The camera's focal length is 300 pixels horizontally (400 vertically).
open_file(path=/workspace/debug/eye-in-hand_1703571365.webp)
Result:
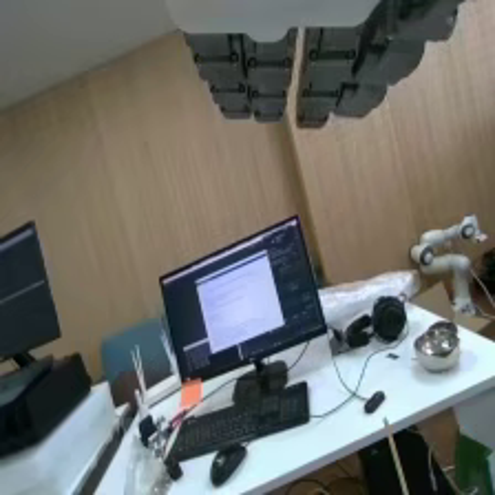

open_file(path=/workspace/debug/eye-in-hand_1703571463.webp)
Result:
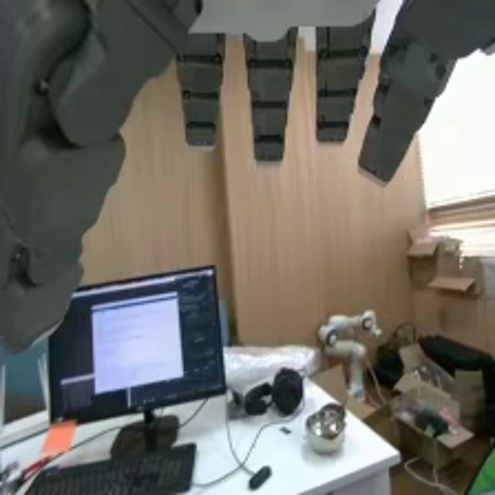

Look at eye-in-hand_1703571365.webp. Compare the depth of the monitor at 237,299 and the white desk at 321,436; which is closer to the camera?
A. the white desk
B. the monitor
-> A. the white desk
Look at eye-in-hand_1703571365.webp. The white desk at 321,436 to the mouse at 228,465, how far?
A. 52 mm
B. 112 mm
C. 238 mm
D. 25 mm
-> C. 238 mm
